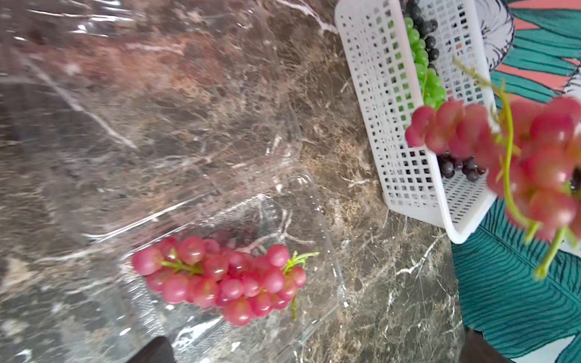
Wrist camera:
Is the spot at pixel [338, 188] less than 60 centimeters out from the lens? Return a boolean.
True
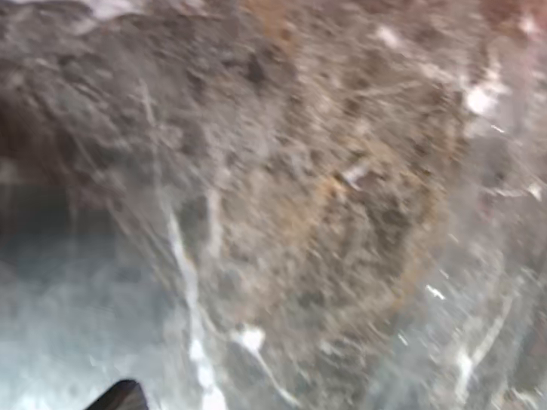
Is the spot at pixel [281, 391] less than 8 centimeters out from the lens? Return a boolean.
False
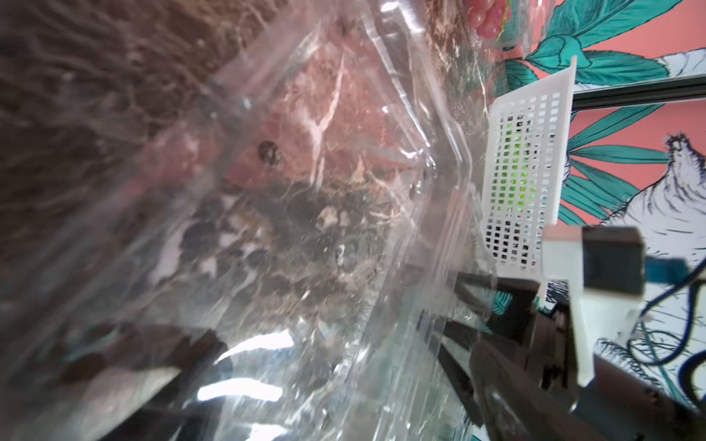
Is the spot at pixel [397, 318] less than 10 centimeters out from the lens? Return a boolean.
False
